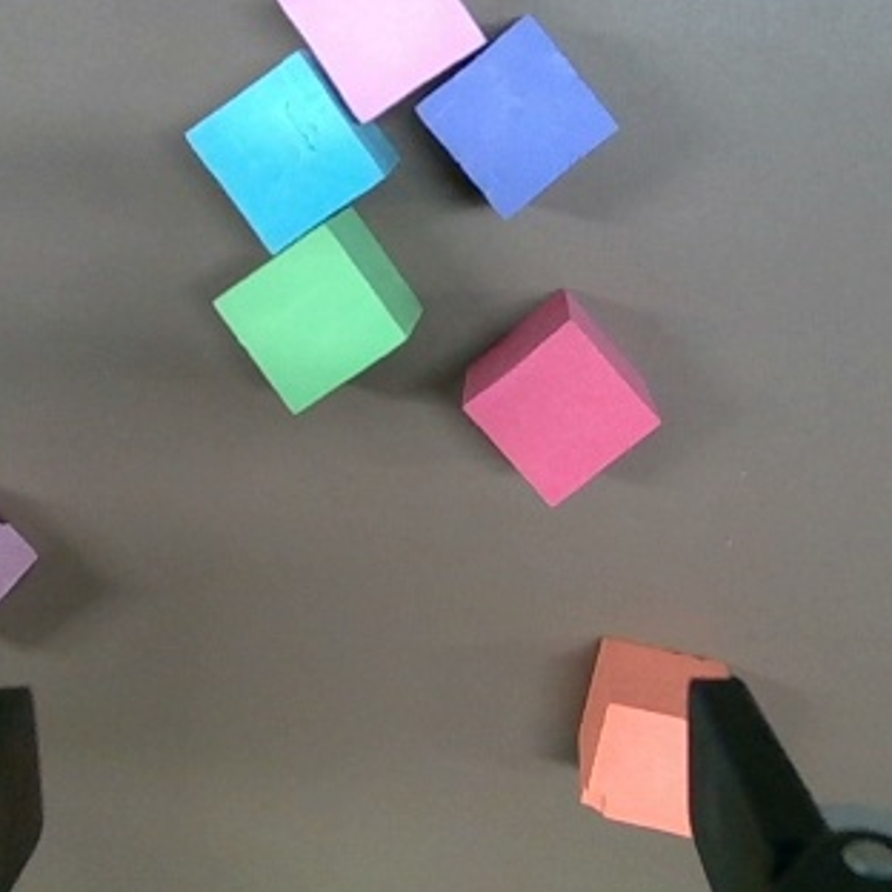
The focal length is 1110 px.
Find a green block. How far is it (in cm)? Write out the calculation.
Location: (327, 304)
Edge pixels: (280, 252), (361, 366)
Span in pixels = sqrt((361 - 280)^2 + (366 - 252)^2) = 140 px
True span: about 5.8 cm
Depth = focal length * true span / span in pixels = 1110 * 5.8 / 140 = 46.0 cm
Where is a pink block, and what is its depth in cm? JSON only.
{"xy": [378, 10], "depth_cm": 43.2}
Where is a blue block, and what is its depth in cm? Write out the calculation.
Location: (281, 147)
Edge pixels: (249, 89), (339, 210)
Span in pixels = sqrt((339 - 249)^2 + (210 - 89)^2) = 151 px
True span: about 6.1 cm
Depth = focal length * true span / span in pixels = 1110 * 6.1 / 151 = 44.8 cm
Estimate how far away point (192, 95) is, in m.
0.503
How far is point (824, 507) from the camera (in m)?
0.523
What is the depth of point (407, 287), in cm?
50.7
